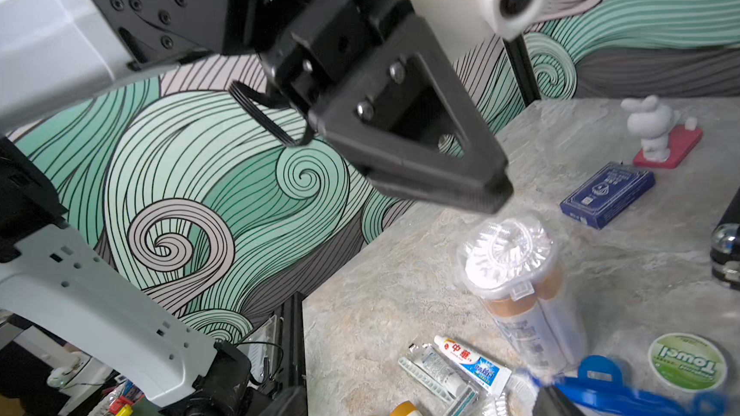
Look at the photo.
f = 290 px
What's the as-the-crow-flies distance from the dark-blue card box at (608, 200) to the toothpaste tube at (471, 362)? The toothpaste tube at (471, 362) lies at a distance from the dark-blue card box at (608, 200) of about 0.255 metres.
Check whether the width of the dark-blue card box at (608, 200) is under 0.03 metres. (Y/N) N
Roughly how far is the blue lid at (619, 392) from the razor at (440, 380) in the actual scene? The distance of the blue lid at (619, 392) from the razor at (440, 380) is about 0.170 metres.
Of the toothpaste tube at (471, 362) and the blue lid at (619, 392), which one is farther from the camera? Given the blue lid at (619, 392) and the toothpaste tube at (471, 362), the farther one from the lens is the toothpaste tube.
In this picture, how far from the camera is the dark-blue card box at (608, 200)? The camera sees the dark-blue card box at (608, 200) at a depth of 0.369 metres.
